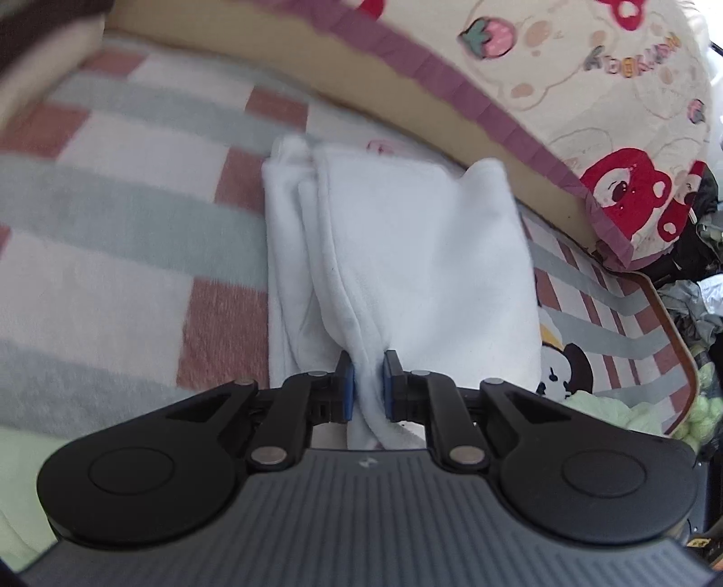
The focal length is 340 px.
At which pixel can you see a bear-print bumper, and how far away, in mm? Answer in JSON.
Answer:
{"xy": [587, 104], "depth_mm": 396}

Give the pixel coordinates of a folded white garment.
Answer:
[406,252]

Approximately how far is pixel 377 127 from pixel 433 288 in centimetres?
30.2

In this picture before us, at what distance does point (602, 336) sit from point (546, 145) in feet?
1.19

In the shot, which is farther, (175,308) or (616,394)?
(616,394)

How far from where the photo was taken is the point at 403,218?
8.35 inches

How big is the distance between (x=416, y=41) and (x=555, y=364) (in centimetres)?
42.7

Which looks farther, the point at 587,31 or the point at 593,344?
the point at 593,344

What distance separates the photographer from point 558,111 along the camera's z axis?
41.1 centimetres

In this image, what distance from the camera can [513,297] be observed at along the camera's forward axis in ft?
0.65

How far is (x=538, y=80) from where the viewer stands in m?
0.37

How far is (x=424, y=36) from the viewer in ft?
1.08

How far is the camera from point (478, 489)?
0.05m

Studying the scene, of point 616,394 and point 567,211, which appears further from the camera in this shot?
point 567,211

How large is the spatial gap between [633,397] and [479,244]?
613mm

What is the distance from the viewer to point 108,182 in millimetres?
175

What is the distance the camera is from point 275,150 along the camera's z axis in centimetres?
26.2

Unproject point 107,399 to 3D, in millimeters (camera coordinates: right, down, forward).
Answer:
(-123, 57, 121)

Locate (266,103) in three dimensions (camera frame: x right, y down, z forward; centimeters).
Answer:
(-10.2, -18.7, 31.5)
